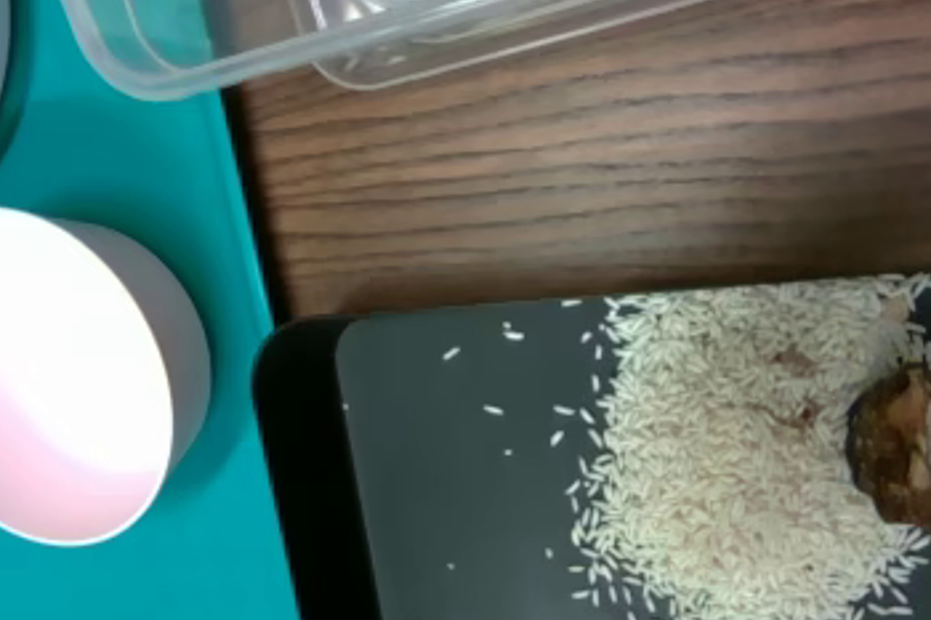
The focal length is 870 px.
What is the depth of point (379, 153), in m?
0.279
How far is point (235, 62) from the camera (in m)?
0.173
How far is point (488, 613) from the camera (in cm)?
31.5
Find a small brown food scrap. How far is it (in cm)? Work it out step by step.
Position in the image: (905, 448)
Endpoints: (908, 365), (908, 522)
Size in the image = 522 - 365 = 157 px
True size: about 4.2 cm
Depth = focal length * true size / size in the image = 870 * 4.2 / 157 = 23.3 cm
